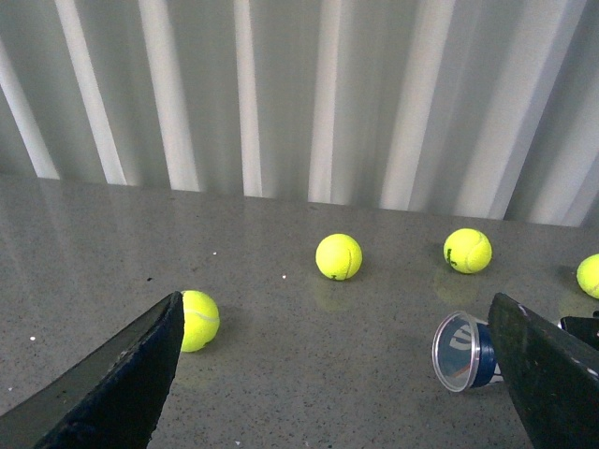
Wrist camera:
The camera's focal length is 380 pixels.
The ball at [338, 252]: how wide? Tell me briefly.

The real width of the ball at [338, 252] is roughly 2.6 inches.

Give me the range from the camera to the ball at [338, 252]. Tell me briefly.

The estimated depth of the ball at [338, 252] from the camera is 20.8 inches.

